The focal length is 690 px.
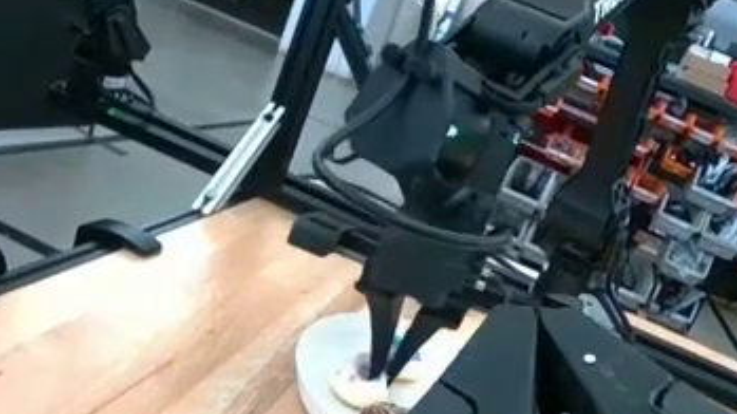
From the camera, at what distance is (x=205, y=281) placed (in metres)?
0.56

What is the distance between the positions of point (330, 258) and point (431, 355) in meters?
0.20

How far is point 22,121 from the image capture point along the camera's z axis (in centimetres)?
285.8

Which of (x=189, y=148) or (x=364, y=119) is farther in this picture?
(x=189, y=148)

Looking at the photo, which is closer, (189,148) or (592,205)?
(592,205)

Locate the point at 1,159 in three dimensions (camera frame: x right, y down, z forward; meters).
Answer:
(-1.322, -0.174, 2.685)

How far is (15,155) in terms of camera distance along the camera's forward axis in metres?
2.77

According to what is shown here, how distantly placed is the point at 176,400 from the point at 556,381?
37.1cm

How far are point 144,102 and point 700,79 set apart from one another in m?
1.80

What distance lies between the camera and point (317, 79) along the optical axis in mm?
761

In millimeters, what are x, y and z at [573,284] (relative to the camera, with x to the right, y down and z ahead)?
(221, 83, 715)

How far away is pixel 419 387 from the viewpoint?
1.601 ft

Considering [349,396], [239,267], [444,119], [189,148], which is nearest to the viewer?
[444,119]

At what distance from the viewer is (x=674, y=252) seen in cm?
207.5

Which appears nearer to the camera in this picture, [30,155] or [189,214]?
[189,214]

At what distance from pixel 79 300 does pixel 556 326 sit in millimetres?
443

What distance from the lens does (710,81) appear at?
2038 mm

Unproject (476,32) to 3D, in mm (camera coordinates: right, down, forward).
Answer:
(66, -105, 409)

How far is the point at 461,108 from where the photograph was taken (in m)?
0.38

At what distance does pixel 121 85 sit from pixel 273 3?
3.99 m

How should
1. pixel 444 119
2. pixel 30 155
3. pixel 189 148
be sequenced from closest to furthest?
pixel 444 119, pixel 189 148, pixel 30 155

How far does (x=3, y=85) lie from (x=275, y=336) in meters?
2.60

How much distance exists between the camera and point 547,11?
1.388ft
